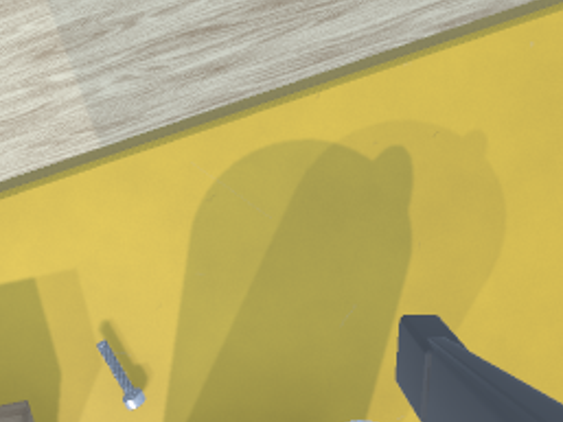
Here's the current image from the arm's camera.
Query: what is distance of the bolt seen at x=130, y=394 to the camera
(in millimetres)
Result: Approx. 244 mm
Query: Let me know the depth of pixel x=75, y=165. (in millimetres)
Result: Approx. 231 mm
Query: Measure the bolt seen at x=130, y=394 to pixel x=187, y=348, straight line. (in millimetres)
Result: Approx. 26 mm
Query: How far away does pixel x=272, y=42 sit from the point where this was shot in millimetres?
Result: Approx. 890 mm
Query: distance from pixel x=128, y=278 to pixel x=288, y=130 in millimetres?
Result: Approx. 75 mm
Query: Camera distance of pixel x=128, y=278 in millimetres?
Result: Approx. 239 mm
